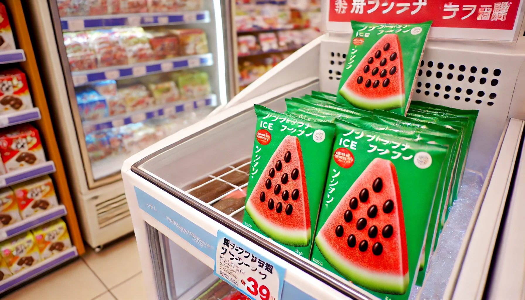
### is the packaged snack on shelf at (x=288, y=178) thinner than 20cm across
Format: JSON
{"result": true}

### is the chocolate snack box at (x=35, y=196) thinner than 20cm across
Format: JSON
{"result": true}

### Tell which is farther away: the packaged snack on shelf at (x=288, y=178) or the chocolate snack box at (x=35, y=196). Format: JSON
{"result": "chocolate snack box"}

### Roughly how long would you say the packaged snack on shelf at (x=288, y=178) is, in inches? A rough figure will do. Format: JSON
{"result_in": 8}

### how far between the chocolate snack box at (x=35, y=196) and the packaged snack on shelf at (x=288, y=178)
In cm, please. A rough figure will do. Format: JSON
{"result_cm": 115}

